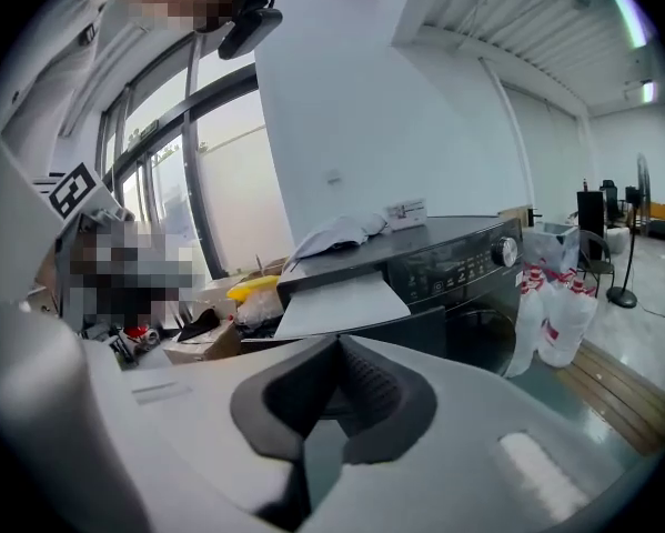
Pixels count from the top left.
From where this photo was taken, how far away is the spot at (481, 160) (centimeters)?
I'd estimate 91.8 centimeters.

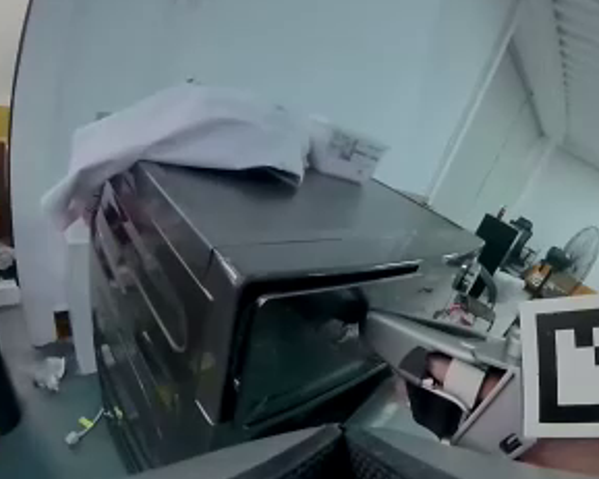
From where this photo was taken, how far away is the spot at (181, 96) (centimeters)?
I'd estimate 35.5 centimeters.

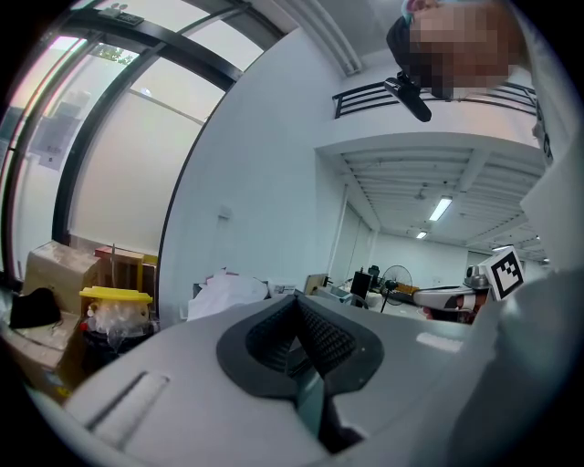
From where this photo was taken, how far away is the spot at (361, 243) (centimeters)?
I'd estimate 419.2 centimeters.

